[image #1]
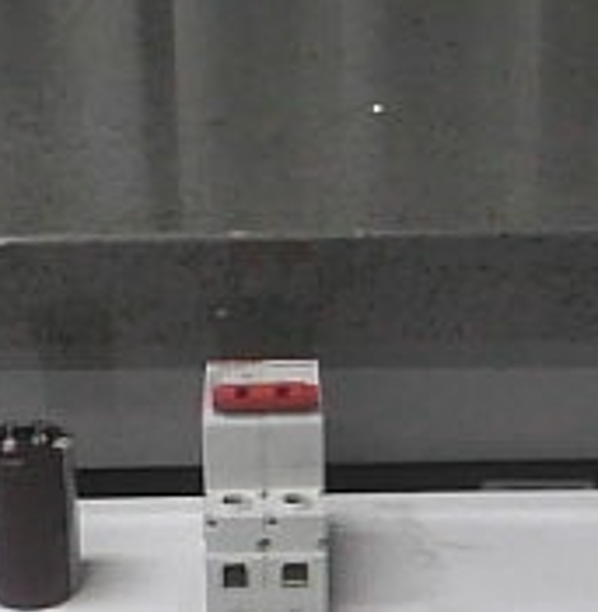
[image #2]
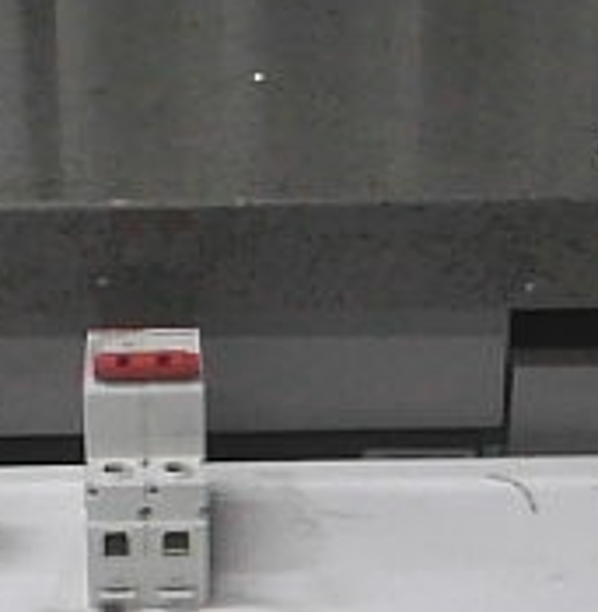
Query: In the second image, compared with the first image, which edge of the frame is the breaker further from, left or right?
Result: Right
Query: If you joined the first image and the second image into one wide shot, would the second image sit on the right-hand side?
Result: Yes
